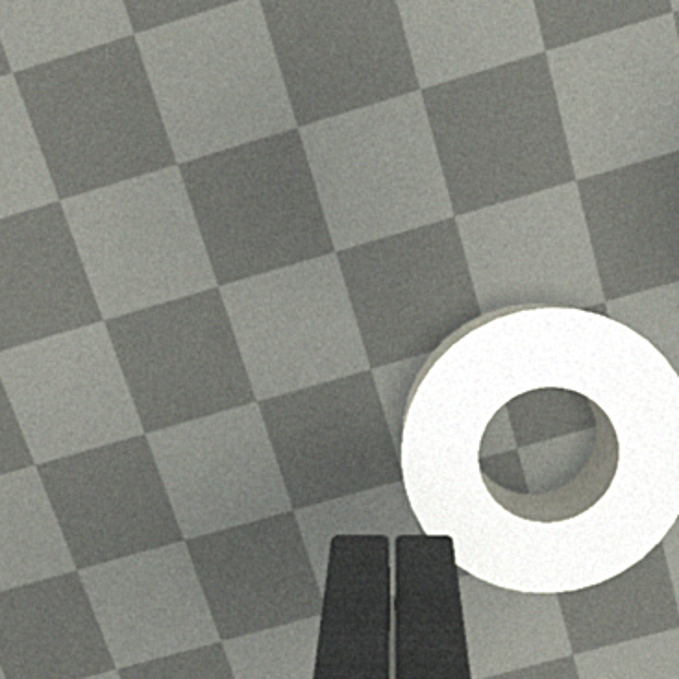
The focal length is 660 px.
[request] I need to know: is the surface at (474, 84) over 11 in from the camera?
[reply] No.
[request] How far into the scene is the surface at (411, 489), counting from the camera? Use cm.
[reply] Approximately 14.7 cm.
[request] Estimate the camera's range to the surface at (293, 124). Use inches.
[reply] Approximately 6.2 in.
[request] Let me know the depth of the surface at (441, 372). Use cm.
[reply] Approximately 14.3 cm.
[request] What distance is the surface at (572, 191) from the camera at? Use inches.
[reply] Approximately 6.0 in.
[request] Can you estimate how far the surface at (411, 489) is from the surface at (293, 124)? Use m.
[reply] Approximately 0.089 m.
